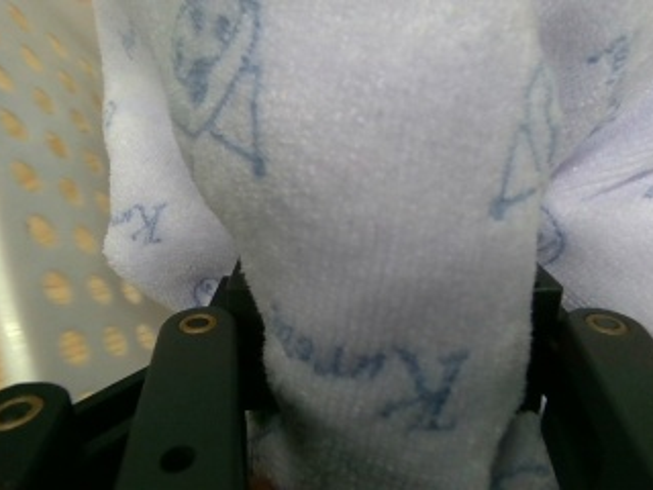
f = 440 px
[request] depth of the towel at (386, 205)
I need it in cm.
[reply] About 5.5 centimeters
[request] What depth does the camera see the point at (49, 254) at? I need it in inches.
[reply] About 4.4 inches
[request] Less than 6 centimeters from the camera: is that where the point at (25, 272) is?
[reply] No
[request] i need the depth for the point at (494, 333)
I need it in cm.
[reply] About 6.4 centimeters
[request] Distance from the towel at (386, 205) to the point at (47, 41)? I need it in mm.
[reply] About 148 millimeters
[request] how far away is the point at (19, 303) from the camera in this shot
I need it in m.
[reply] About 0.096 meters
